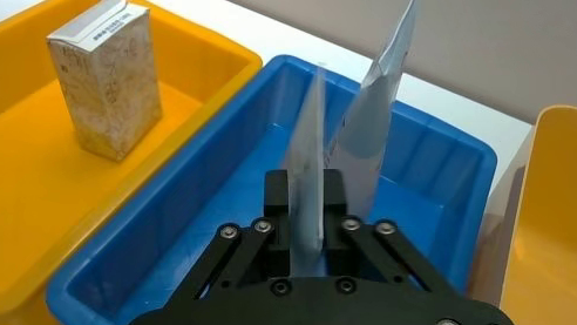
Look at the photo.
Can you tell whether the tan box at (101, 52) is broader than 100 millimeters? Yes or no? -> No.
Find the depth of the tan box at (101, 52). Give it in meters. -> 0.275
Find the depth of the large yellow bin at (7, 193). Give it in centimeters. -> 30.8
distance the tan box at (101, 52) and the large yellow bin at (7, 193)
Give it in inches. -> 4.8
